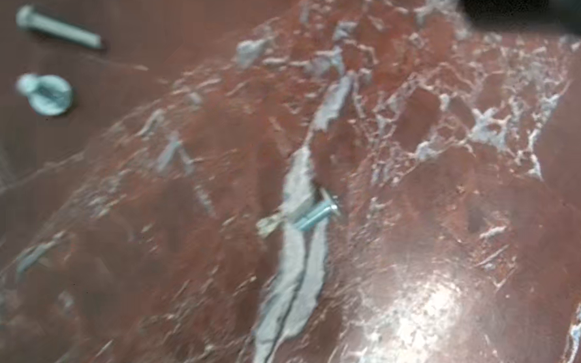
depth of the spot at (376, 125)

Seen from the camera, the spot at (376, 125) lies at a depth of 153 mm.

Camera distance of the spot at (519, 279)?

The photo places the spot at (519, 279) at a depth of 153 mm.

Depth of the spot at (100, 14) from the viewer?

The depth at the spot at (100, 14) is 150 mm.

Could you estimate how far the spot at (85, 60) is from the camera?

From the lens, the spot at (85, 60) is about 149 mm away.

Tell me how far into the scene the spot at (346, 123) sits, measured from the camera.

The spot at (346, 123) has a depth from the camera of 152 mm.

